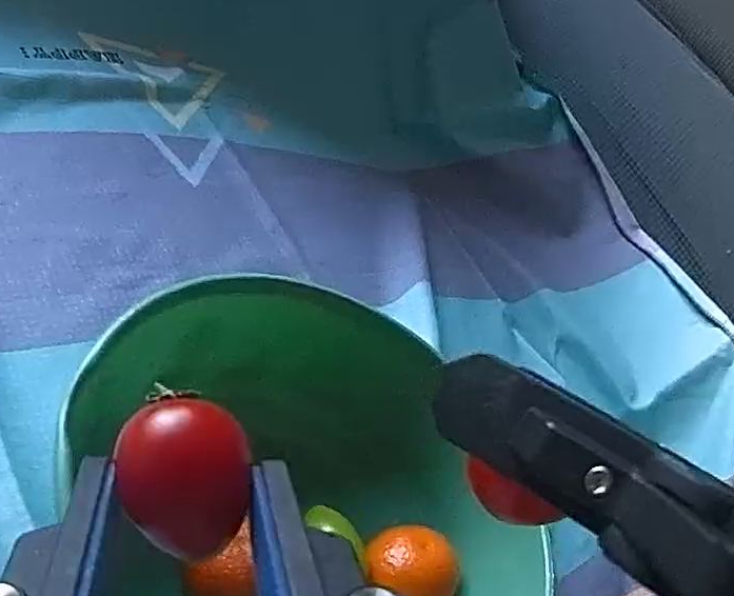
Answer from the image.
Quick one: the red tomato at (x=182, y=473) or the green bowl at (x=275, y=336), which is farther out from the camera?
green bowl
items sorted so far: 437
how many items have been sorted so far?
437 items have been sorted so far.
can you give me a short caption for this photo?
a robot gripper holds a tomato above a green bowl of fruit.
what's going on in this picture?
a gripper is holding a red tomato over a green bowl with orange fruits and something light green in it, while another red, round item is partly hidden behind a black robot part on the right.
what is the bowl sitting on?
it's on a wrinkled cloth with teal and purplish-blue bands.
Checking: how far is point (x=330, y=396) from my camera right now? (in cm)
31.4
